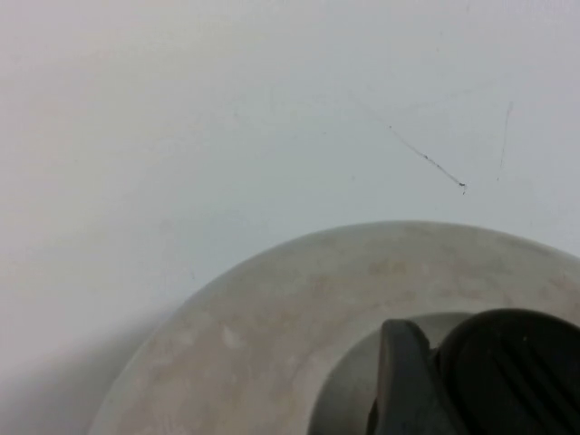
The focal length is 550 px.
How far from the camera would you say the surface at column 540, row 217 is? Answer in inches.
Its depth is about 15.8 inches.
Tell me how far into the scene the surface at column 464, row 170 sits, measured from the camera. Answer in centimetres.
Its depth is about 36.2 centimetres.
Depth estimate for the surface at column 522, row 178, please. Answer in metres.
About 0.389 metres.
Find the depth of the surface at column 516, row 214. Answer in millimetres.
It's about 392 millimetres away.
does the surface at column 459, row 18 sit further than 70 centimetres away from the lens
no
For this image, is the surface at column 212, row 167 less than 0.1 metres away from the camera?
no
